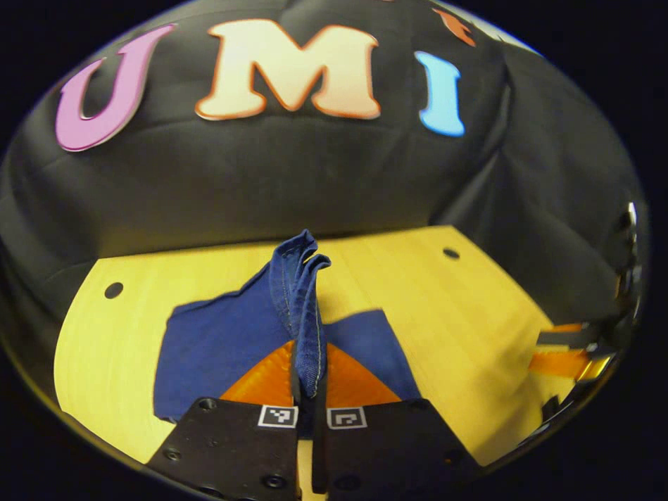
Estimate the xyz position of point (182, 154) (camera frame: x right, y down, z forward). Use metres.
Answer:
(-0.248, -0.187, 0.282)

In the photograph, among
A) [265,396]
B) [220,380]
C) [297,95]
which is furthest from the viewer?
[297,95]

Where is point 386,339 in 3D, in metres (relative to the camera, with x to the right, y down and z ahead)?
(0.077, 0.142, 0.290)

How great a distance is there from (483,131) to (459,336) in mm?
630

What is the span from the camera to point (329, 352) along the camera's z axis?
0.128m

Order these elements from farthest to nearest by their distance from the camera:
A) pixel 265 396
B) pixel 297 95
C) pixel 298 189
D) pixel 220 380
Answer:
pixel 298 189, pixel 297 95, pixel 220 380, pixel 265 396

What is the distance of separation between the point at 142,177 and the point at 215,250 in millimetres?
242

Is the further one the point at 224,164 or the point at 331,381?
the point at 224,164

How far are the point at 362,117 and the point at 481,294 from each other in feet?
1.554

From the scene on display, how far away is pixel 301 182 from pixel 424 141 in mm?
312

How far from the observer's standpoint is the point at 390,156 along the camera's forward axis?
435 millimetres

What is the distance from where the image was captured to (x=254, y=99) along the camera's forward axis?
276mm

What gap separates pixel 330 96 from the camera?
0.315 metres

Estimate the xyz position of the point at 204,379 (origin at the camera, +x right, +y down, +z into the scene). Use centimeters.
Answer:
(-15.5, 18.0, 19.8)

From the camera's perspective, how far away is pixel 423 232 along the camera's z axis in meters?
0.623

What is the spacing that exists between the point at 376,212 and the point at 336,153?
0.191 metres

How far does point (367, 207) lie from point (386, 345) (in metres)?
0.339

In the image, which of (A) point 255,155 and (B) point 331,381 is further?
(A) point 255,155

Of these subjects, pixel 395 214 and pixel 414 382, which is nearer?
pixel 414 382

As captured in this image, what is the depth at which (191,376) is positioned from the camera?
19.7 centimetres

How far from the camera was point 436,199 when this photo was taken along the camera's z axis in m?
0.562

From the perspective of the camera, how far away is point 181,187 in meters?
0.319

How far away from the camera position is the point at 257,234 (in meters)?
0.440
